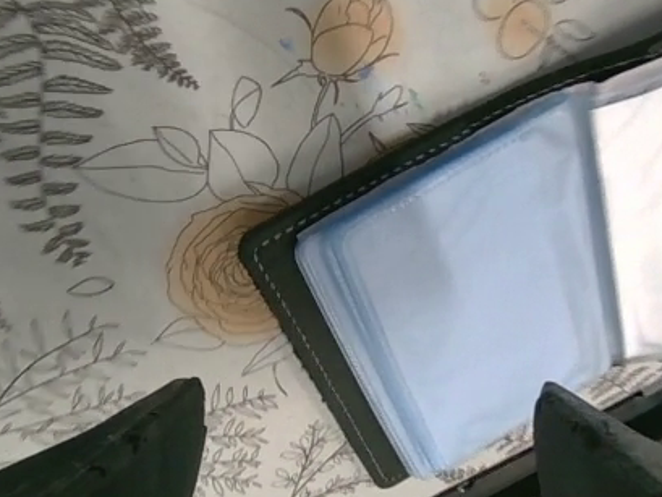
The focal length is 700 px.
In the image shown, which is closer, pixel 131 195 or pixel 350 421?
pixel 131 195

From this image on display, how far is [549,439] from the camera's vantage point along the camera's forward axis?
132 millimetres

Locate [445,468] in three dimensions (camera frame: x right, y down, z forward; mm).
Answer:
(34, 66, 202)

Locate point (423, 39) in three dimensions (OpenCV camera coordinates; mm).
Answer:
(19, -43, 148)

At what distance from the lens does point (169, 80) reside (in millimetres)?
138

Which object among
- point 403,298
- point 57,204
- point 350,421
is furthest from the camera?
point 350,421

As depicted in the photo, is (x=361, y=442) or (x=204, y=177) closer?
(x=204, y=177)

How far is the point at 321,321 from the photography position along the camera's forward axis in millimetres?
165

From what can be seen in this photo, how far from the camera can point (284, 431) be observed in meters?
0.193

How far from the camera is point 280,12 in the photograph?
5.42 inches

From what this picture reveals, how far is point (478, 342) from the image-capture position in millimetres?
182

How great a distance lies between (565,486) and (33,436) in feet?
0.413

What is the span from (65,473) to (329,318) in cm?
8.1

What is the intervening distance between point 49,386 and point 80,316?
0.021m

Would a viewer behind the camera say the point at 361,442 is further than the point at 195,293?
Yes

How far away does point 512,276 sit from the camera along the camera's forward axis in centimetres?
17.4

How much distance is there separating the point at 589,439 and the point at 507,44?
8.8 cm

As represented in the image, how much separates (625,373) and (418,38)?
0.140 m

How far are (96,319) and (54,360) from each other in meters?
0.014

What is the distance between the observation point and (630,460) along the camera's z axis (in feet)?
0.308

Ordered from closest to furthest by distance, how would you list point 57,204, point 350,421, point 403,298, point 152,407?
point 152,407, point 57,204, point 403,298, point 350,421

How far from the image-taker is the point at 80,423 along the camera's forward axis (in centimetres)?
17.3

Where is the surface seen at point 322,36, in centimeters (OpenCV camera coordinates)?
(-0.1, -4.2, 14.2)
